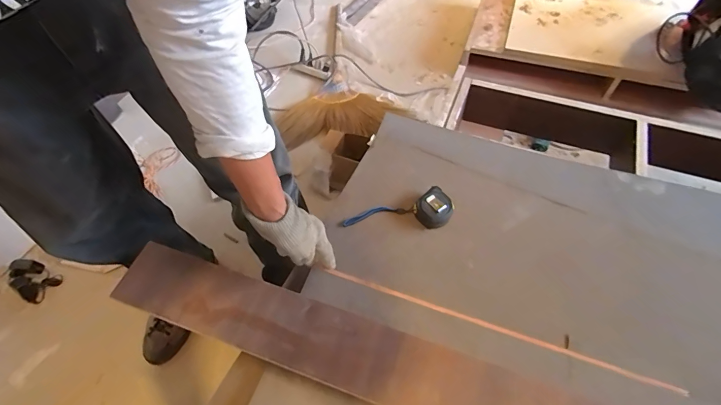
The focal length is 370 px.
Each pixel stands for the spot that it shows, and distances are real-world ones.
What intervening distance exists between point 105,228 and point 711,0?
1436 millimetres

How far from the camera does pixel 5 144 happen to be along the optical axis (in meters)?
0.43

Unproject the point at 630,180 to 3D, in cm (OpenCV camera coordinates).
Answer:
(50.8, -4.2, 70.1)

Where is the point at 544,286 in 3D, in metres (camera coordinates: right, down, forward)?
(0.298, 0.136, 0.604)

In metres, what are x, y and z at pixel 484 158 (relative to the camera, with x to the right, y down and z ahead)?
(0.253, -0.091, 0.763)

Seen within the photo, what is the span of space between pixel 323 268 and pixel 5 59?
0.45 metres

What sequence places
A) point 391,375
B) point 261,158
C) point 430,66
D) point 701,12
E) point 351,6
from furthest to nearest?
point 351,6 > point 430,66 > point 701,12 > point 391,375 > point 261,158

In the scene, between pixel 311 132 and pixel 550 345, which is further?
pixel 311 132

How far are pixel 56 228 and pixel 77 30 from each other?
1.019 ft

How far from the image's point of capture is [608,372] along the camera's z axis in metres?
0.51

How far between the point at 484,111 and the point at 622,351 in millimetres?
626

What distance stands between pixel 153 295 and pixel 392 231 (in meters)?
0.39

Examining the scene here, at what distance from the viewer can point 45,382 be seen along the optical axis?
874mm

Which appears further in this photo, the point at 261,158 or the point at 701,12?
the point at 701,12

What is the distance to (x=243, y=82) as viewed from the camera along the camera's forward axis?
14.36 inches

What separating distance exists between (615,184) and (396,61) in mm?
948

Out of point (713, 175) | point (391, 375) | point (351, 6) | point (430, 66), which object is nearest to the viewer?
point (391, 375)

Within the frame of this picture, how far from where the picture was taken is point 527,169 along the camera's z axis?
73.9 cm

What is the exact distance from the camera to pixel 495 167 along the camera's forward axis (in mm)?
744

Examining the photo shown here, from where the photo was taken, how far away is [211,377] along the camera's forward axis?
33.23 inches

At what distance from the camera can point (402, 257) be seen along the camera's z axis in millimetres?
638

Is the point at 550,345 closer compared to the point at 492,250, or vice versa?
the point at 550,345

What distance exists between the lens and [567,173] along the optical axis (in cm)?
72.7
